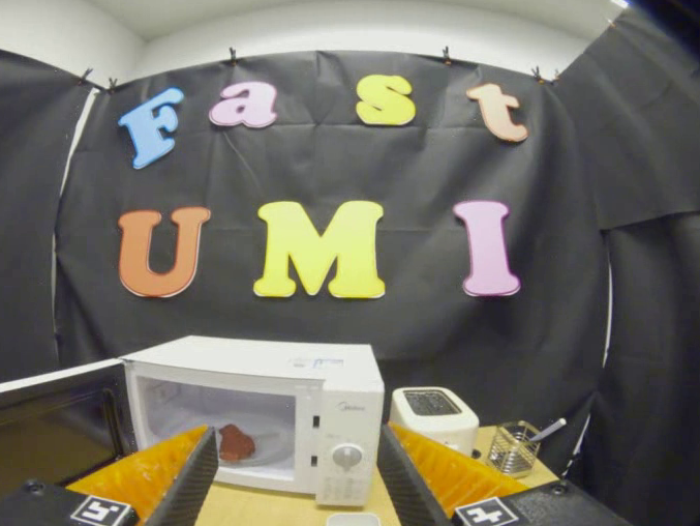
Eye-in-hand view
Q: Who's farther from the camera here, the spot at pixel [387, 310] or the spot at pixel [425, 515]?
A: The spot at pixel [387, 310]
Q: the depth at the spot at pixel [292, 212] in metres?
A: 0.93m
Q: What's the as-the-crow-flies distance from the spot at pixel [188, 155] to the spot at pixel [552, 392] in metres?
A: 1.39m
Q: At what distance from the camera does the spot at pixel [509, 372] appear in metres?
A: 0.81m
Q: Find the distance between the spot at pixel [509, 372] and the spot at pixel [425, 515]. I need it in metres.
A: 0.89m
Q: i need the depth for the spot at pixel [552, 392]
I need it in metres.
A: 0.79m
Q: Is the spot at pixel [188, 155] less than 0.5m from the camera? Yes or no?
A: No
